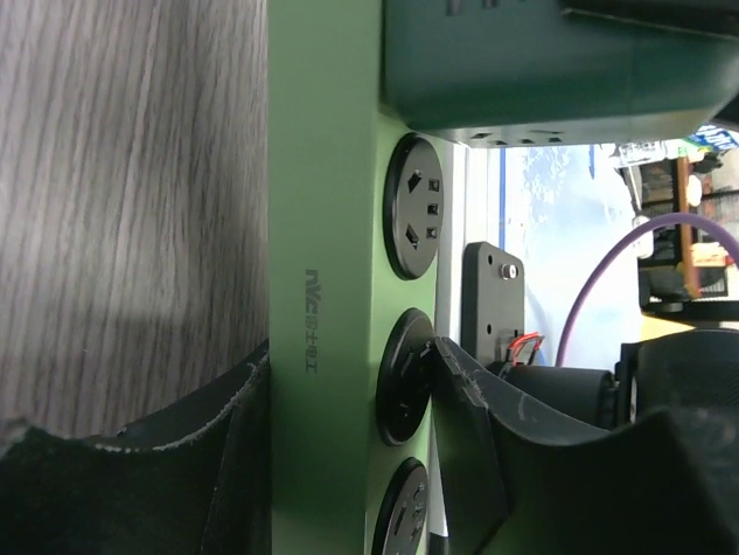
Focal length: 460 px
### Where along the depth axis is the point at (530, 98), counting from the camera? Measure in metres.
0.077 metres

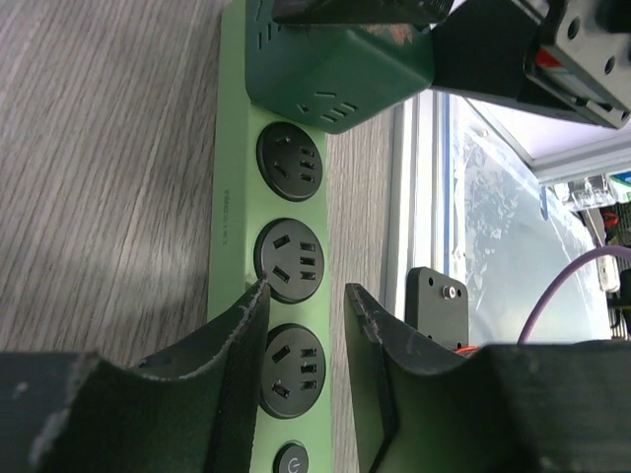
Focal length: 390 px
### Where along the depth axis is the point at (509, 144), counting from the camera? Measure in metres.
0.445 metres

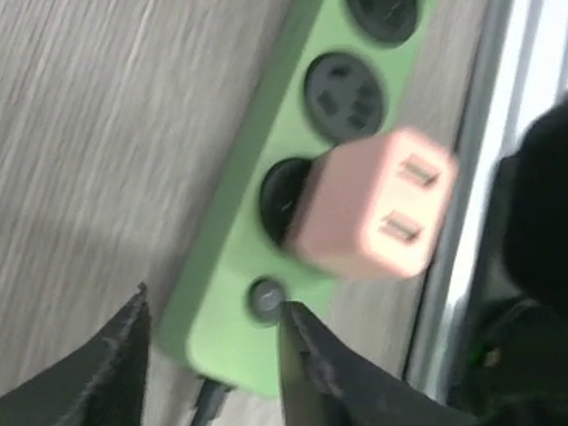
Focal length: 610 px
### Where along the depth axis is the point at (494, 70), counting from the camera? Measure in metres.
0.312 metres

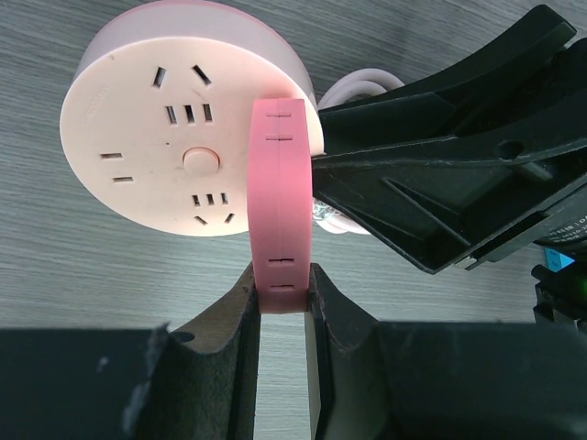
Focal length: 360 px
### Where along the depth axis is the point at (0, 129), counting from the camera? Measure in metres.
0.205 metres

